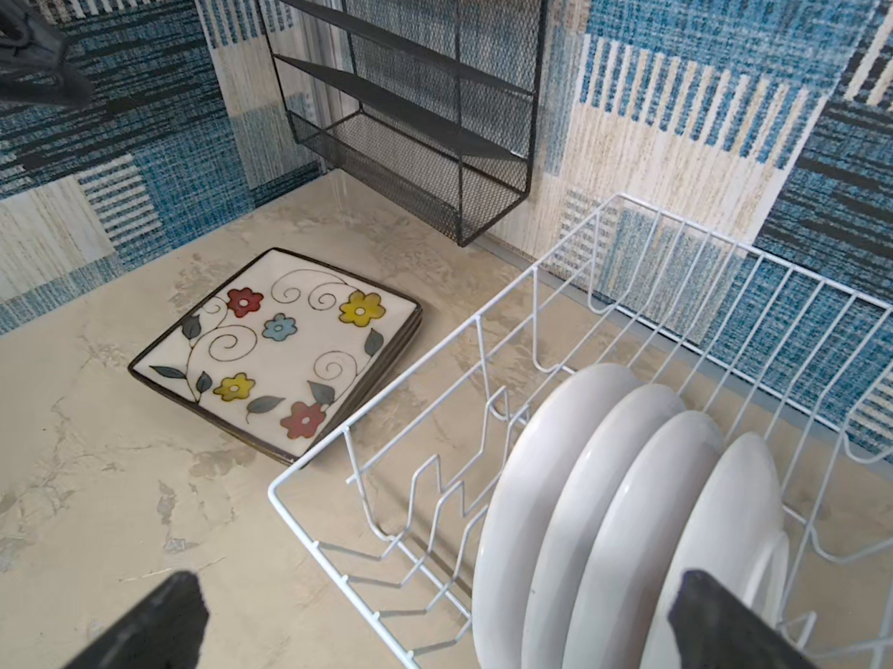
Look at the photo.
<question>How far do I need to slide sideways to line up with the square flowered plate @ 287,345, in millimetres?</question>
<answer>Something like 161 millimetres left.</answer>
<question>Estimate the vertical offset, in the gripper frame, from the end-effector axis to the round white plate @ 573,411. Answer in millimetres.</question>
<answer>Move 64 millimetres down.</answer>
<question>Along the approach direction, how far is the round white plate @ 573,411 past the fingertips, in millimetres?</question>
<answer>About 152 millimetres along the axis.</answer>
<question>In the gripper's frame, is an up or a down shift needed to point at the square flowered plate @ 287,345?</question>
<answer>The gripper should go down.</answer>
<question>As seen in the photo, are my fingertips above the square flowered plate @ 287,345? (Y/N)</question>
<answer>N.</answer>
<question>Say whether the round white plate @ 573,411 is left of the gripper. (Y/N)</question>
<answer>N</answer>
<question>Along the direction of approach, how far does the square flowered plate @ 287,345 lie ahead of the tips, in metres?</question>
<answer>It's 0.377 metres.</answer>
